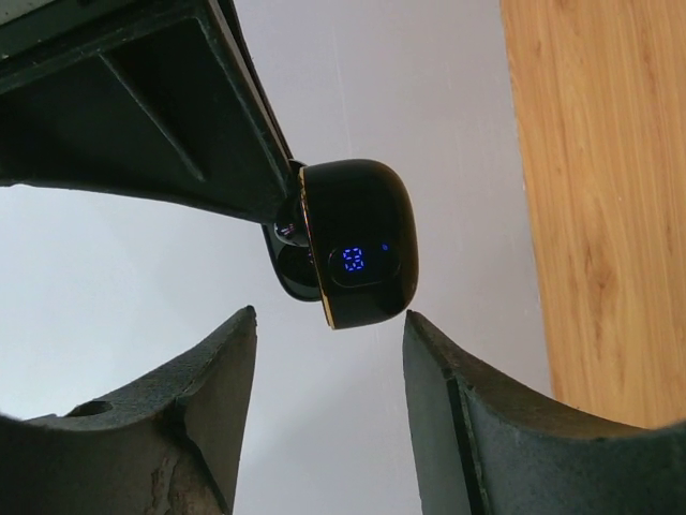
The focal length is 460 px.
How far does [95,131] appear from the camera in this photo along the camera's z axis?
0.374 feet

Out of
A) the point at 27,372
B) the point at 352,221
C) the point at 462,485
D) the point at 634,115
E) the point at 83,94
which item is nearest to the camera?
the point at 462,485

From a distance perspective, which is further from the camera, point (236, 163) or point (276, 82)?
point (276, 82)

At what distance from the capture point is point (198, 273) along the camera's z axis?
63.9 centimetres

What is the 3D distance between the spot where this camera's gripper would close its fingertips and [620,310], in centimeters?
43.6

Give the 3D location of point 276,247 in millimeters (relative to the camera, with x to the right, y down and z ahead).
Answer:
(-24, -4, 163)

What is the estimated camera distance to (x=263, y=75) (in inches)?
25.32

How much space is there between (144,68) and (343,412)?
0.61 meters

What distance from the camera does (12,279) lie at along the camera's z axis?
2.058 ft

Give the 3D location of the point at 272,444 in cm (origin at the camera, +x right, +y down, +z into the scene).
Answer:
(-10.0, 26.7, 65.4)

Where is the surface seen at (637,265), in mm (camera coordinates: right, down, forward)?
(276, 8, 438)

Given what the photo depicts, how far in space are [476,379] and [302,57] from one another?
2.083 feet

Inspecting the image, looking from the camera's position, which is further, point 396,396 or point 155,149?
point 396,396

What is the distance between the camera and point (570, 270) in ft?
1.84

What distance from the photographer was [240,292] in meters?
0.64

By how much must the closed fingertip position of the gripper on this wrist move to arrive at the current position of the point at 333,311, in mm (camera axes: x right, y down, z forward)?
(1, -2, -7)

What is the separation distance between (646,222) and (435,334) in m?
0.39

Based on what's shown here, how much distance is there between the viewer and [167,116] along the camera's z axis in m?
0.11

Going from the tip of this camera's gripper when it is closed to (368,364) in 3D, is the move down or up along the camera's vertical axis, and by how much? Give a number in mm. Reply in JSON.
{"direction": "down", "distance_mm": 132}

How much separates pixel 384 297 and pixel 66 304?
63.4 centimetres

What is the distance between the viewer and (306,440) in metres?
0.66

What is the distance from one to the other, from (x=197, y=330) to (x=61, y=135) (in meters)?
0.56

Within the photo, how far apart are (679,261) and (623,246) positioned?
7.1 centimetres

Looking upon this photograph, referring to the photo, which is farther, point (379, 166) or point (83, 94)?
point (379, 166)

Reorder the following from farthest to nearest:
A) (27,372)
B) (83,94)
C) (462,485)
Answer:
(27,372), (83,94), (462,485)

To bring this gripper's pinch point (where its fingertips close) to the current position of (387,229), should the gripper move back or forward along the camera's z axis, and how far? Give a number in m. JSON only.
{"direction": "back", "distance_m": 0.018}

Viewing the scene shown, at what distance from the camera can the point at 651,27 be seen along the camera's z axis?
0.38m
